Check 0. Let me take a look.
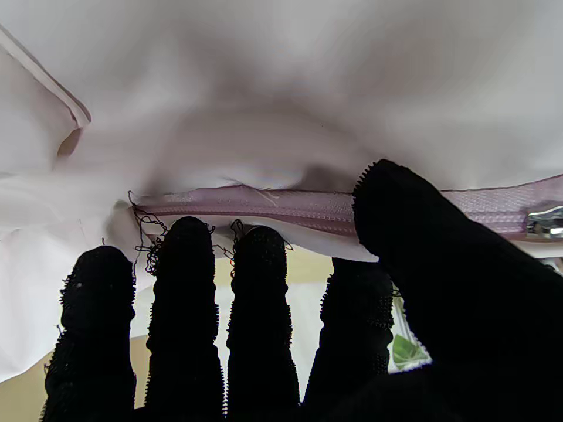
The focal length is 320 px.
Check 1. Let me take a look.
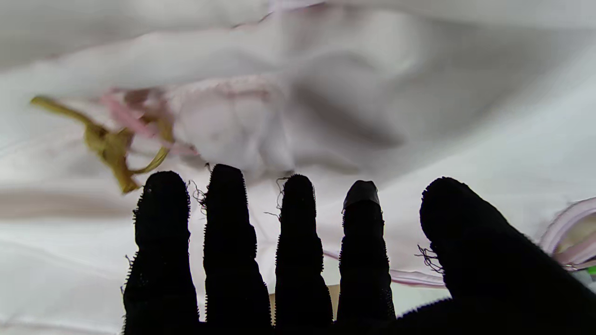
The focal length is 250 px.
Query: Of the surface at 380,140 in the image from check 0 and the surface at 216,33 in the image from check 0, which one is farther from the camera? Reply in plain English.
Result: The surface at 380,140 in the image from check 0, I'd say.
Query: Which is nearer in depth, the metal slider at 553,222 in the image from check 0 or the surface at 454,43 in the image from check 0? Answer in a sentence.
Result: The closer one is the surface at 454,43 in the image from check 0.
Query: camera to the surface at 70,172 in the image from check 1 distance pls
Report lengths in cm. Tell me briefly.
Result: Its depth is about 17.8 cm.
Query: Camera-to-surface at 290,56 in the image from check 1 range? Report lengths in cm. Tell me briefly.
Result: The depth is 14.3 cm.
